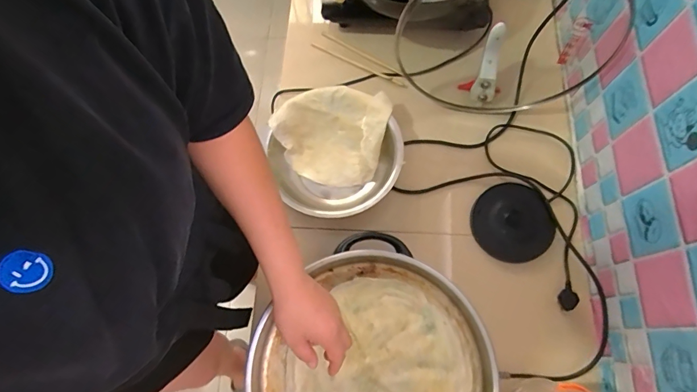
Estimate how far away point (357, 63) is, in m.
0.859
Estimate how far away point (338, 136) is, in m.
0.754
